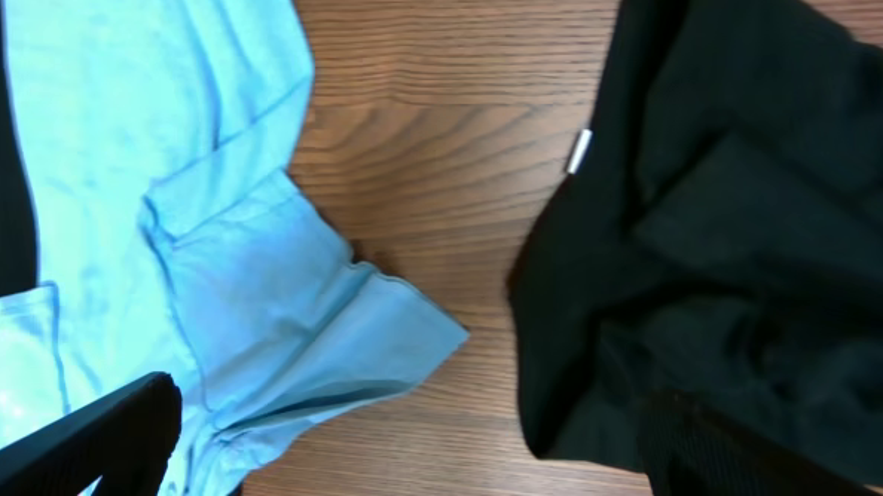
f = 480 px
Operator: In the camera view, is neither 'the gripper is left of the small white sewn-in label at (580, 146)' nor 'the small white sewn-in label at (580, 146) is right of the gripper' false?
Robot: Yes
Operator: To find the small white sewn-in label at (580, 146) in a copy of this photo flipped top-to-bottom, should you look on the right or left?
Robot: Right
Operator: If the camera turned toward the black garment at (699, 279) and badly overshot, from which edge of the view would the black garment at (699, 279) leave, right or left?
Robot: Left
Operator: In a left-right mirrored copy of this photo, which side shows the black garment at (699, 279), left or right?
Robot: Left
